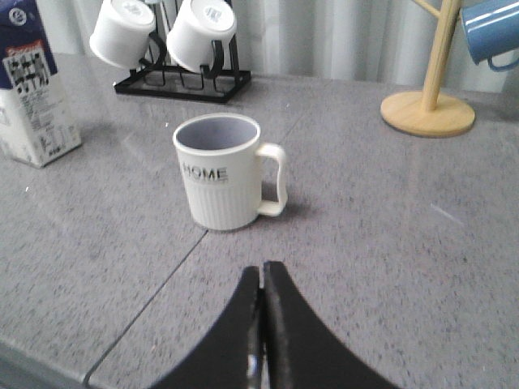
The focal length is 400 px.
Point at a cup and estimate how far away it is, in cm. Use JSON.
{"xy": [220, 151], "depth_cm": 35.0}
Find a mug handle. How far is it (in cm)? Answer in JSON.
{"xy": [269, 208], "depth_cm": 41.0}
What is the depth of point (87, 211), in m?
0.444
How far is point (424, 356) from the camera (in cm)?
28.7
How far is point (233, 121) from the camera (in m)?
0.399
